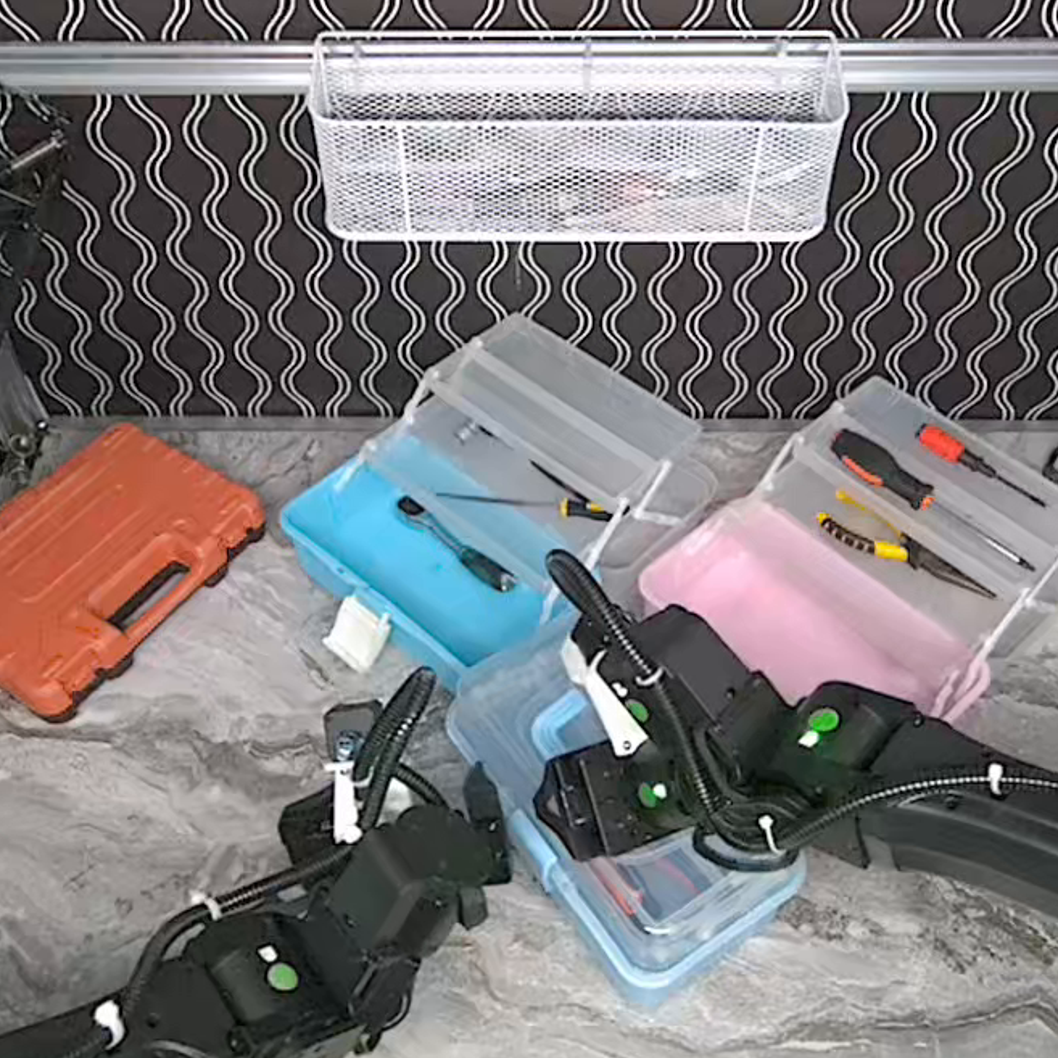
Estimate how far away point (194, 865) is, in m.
0.934
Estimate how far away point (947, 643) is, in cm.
98.7
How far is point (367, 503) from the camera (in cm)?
112.0
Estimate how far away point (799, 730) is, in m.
0.608
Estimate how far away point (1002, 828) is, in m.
0.525
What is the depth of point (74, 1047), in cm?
51.1
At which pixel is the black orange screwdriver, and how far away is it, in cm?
(875, 464), 102.3 cm
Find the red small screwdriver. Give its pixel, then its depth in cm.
(947, 445), 104.7 cm
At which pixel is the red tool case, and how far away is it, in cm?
(42, 601), 102.7 cm
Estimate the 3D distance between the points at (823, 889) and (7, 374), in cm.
90.1
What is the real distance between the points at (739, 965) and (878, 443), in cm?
44.7
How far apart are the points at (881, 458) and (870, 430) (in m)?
0.036
